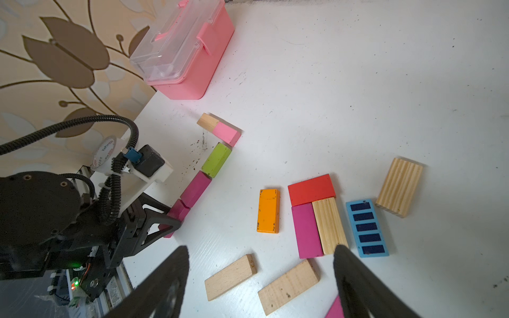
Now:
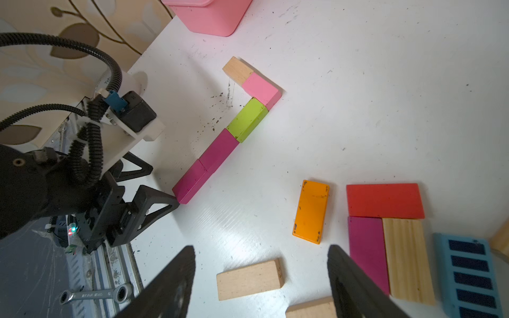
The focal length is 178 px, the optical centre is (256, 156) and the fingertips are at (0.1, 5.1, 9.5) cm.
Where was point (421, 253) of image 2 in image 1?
[336, 218]
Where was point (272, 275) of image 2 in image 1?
[246, 266]
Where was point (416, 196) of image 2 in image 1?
[329, 182]
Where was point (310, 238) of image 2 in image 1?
[269, 230]
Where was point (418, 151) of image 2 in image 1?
[330, 153]
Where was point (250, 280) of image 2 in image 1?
[230, 276]
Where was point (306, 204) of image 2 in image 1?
[263, 206]
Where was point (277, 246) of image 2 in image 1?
[249, 245]
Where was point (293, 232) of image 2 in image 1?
[257, 229]
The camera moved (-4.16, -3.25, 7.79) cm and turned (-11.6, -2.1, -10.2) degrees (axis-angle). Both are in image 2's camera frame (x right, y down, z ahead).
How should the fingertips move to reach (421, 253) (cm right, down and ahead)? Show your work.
In image 1: (336, 218)
Lens distortion: small
Corrected for the turn = (336, 218) rotated by (11.6, 2.1, 10.2) degrees = (331, 194)
Disparity in x = 331 − 421 = -90 px
Pixels from centre = 331 − 256 = 75 px
Depth = (focal length × move right − pixels from centre × move ahead) ÷ disparity = (178 × (-4.16) − 75 × 7.79) ÷ (-90) = (-740.48 − 584.25) ÷ (-90) = -1324.73 ÷ (-90) = 14.7 cm
Right of the camera ≈ 13.6 cm
Down from the camera ≈ 7.5 cm
From the fingertips = (right, down, depth) − fingertips = (13.6, 7.5, 14.7) − (0.1, 5.1, 9.5) = (13.5, 2.4, 5.2) cm
Between the fingers? no
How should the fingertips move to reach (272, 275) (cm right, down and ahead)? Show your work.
In image 1: (246, 266)
Lens distortion: small
Corrected for the turn = (246, 266) rotated by (11.6, 2.1, 10.2) degrees = (239, 219)
Disparity in y = 219 − 275 = -56 px
Pixels from centre = 219 − 156 = 63 px
Depth = (focal length × move down − pixels from centre × move ahead) ÷ disparity = (178 × (-3.25) − 63 × 7.79) ÷ (-56) = (-578.5 − 490.77) ÷ (-56) = -1069.27 ÷ (-56) = 19.1 cm
Right of the camera ≈ 1.7 cm
Down from the camera ≈ 11.9 cm
From the fingertips = (right, down, depth) − fingertips = (1.7, 11.9, 19.1) − (0.1, 5.1, 9.5) = (1.6, 6.8, 9.6) cm
Between the fingers? no
